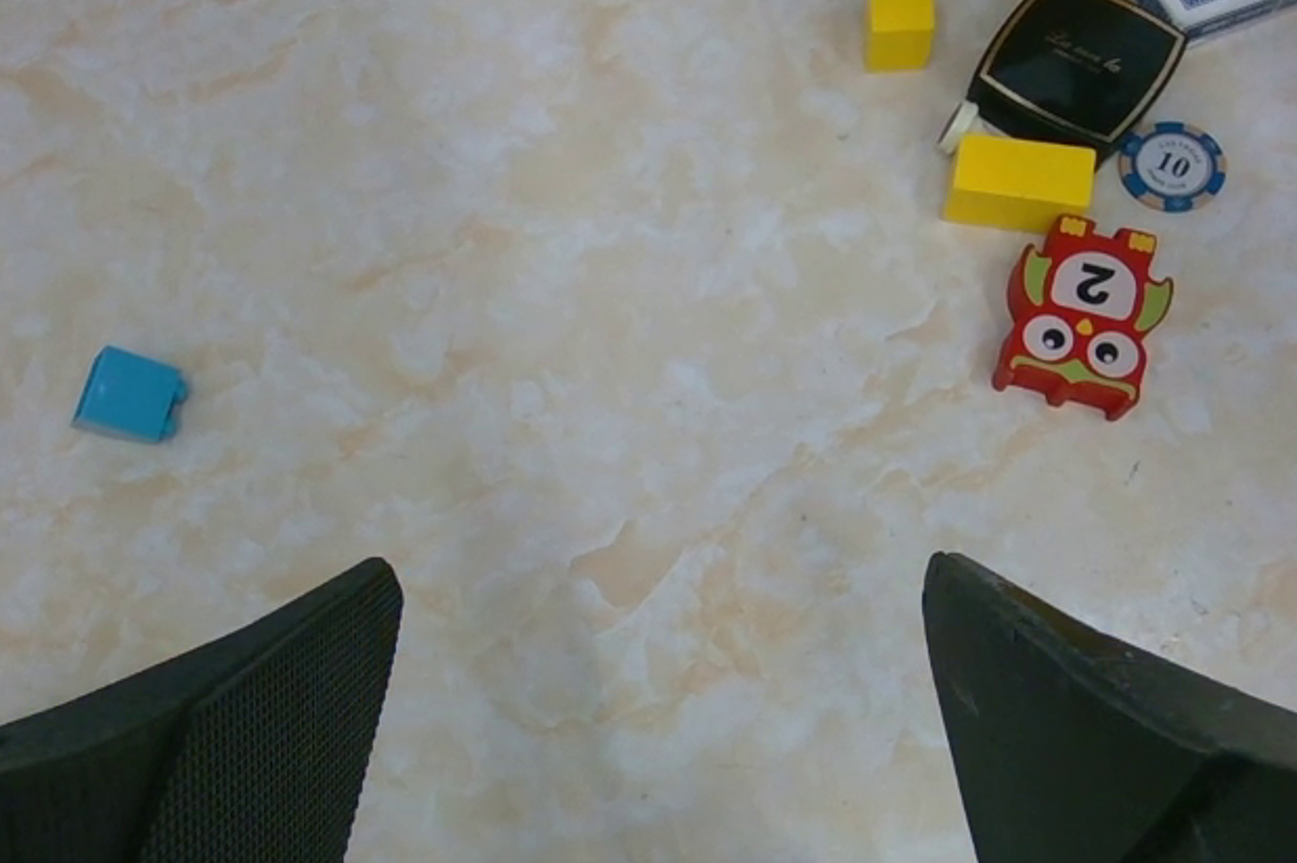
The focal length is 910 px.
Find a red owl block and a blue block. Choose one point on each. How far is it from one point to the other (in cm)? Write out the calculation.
Red owl block: pixel (1086, 296), depth ≈ 33.1 cm
Blue block: pixel (137, 390), depth ≈ 36.2 cm
Gap in the image plane ≈ 36.9 cm
Depth gap = 36.2 - 33.1 = 3.1 cm
Distance = √(gap in the image plane² + depth gap²) = √(36.9² + 3.1²) = 37.0 cm
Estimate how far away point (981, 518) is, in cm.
33.2
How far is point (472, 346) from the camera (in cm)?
37.4
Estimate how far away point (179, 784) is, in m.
0.081
